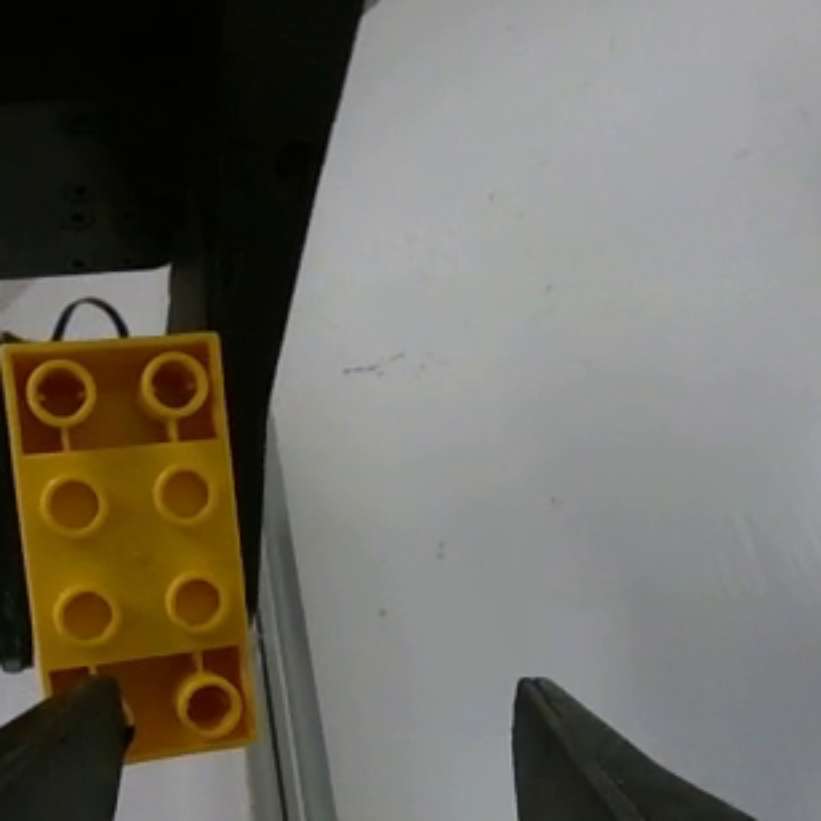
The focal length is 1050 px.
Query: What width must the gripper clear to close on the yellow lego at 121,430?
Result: 3.0cm
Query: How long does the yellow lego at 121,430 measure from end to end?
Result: 6.2cm
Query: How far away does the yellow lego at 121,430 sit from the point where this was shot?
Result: 15.6cm
